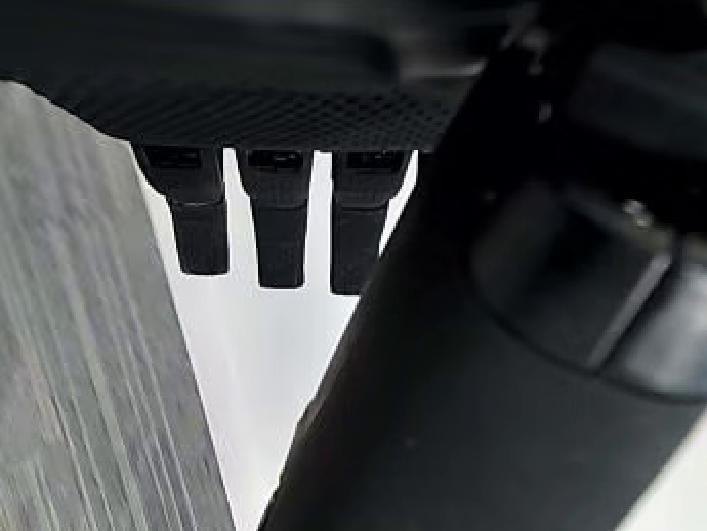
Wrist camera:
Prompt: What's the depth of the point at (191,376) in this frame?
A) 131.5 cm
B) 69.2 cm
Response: B

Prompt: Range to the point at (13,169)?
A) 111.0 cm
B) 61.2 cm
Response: B

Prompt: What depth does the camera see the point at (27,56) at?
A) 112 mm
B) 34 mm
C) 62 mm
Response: C

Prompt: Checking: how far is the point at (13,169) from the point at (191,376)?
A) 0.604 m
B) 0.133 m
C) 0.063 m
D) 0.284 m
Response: D

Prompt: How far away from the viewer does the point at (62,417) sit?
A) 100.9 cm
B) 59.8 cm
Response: B

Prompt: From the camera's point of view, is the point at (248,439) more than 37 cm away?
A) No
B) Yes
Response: B

